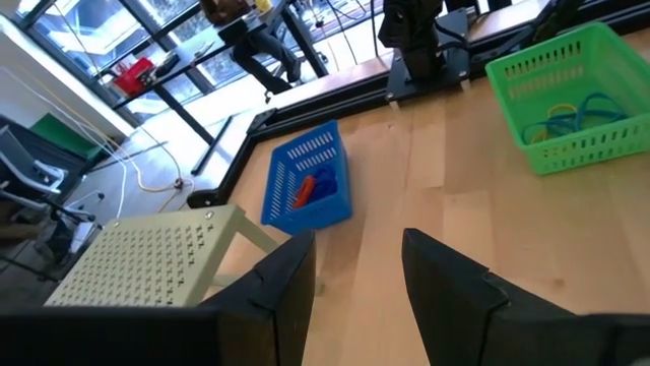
Prompt: Distance and direction, both horizontal and vertical, from the gripper's aim to the green basket at (583, 64)? Report lengths in mm.
Response: Go 275mm to the right and 59mm up.

Prompt: Give the lateral move that would center the gripper on the blue basket at (315, 150). Report lengths in mm.
Response: Roughly 31mm to the left.

Prompt: Please estimate how far the blue basket at (315, 150) lies ahead of the gripper tips along its pointing axis. Report lengths in mm.
Response: Something like 404mm.

